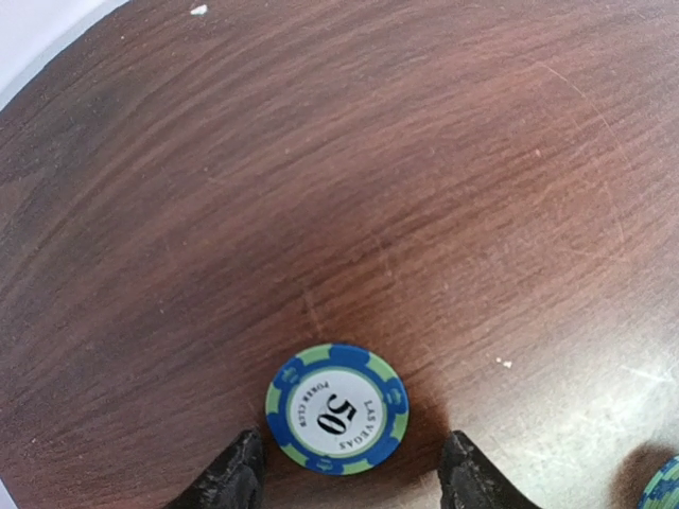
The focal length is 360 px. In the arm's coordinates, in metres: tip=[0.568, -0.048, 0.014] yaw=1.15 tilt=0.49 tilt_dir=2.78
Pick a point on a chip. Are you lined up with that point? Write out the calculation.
Chip: at (337, 410)
Going straight down, the gripper lands at: (352, 450)
Offset right in the picture ≈ -0.004 m
Offset up in the picture ≈ 0.012 m
Picture right, in the arm's axes = (cos(yaw), sin(yaw)) = (cos(1.15), sin(1.15)) = (0.408, 0.913)
Picture up, in the arm's axes = (-sin(yaw), cos(yaw)) = (-0.913, 0.408)
Move = offset right * picture right + offset up * picture up = -0.004 * (0.408, 0.913) + 0.012 * (-0.913, 0.408) = (-0.013, 0.001) m
New position = tip + move = (0.568, -0.048) + (-0.013, 0.001) = (0.555, -0.047) m
Distance to move = sqrt((-0.013)^2 + 0.001^2) = 0.013 m
Lined up (within 0.02 m)? 0.013 < 0.02, so yes
